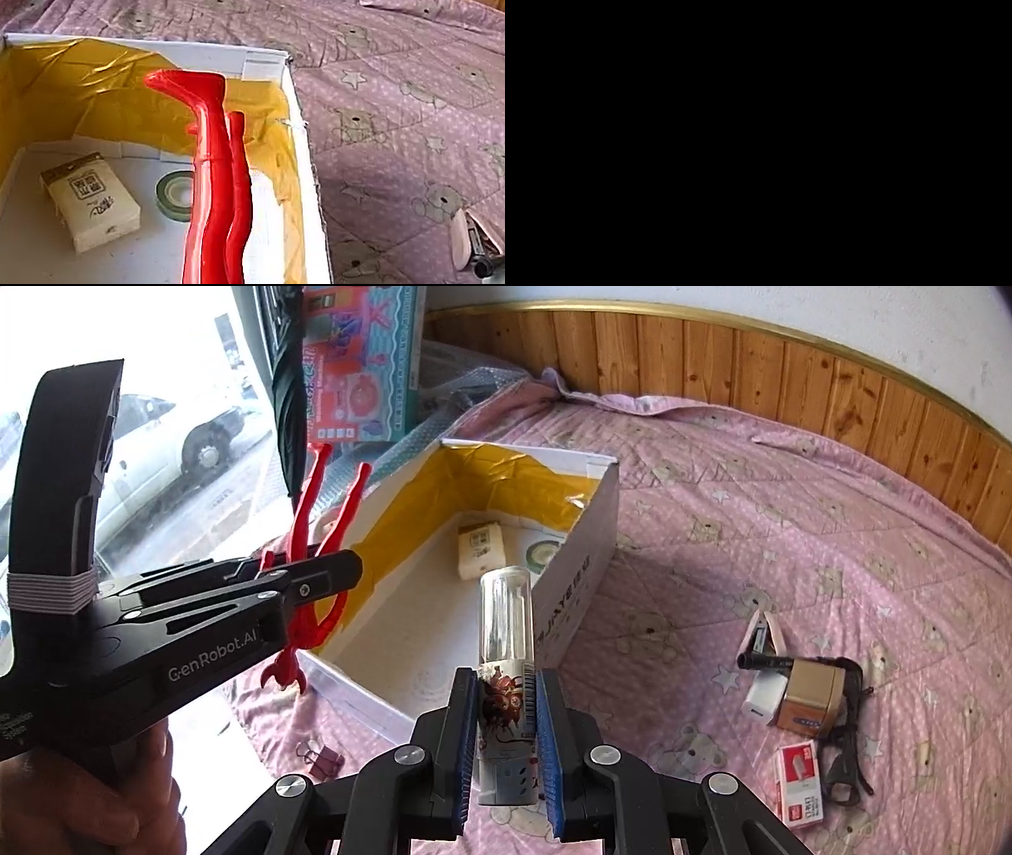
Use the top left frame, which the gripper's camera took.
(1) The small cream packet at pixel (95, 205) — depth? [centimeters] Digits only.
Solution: 37.6
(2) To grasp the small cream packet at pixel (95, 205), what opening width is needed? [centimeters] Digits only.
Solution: 5.4
